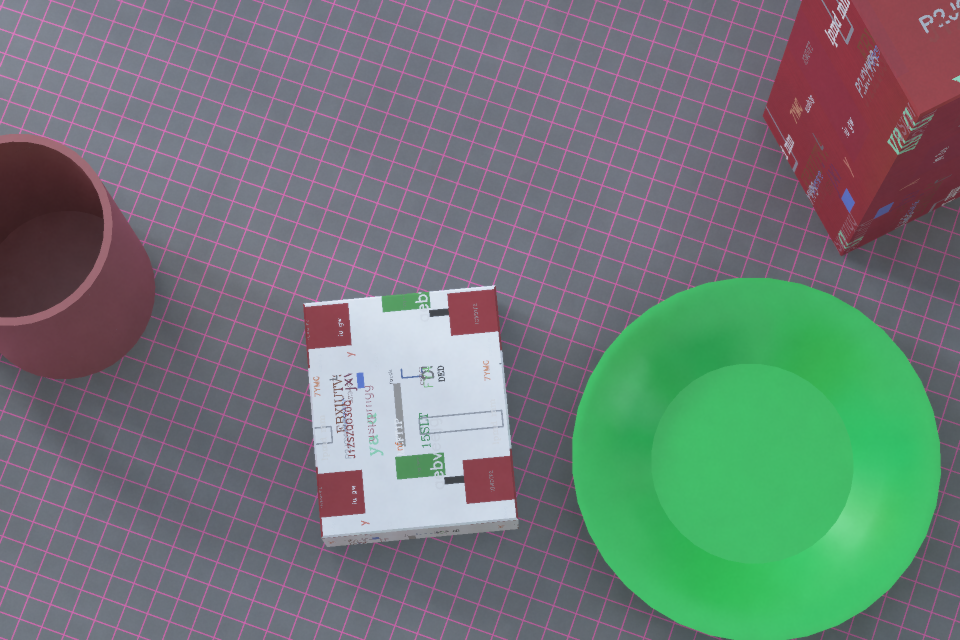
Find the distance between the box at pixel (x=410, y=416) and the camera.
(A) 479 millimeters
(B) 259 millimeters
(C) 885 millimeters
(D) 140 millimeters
(C) 885 millimeters

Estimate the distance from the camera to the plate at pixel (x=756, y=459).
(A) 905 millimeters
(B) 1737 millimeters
(A) 905 millimeters

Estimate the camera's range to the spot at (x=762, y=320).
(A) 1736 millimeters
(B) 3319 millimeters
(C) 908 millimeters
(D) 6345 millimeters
(C) 908 millimeters

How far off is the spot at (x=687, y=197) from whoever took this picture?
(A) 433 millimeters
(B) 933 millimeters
(B) 933 millimeters

